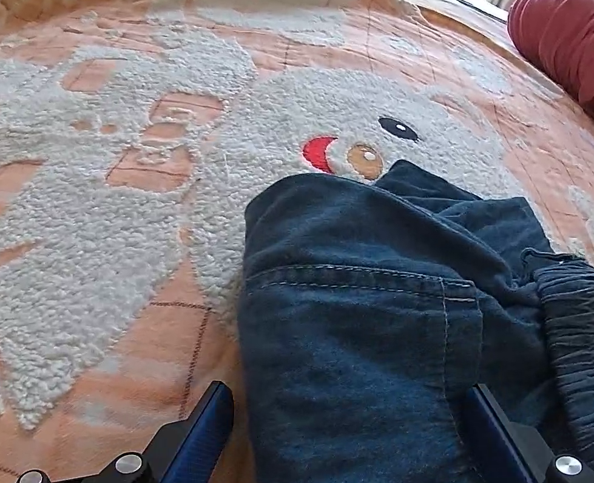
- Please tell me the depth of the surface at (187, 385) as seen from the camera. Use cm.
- 11.9 cm
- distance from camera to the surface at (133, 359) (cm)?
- 12.1 cm
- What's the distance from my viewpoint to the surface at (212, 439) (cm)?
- 9.4 cm
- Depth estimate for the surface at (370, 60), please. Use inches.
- 13.7 in
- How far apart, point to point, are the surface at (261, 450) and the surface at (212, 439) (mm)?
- 17 mm
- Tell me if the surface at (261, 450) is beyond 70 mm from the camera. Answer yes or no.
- yes
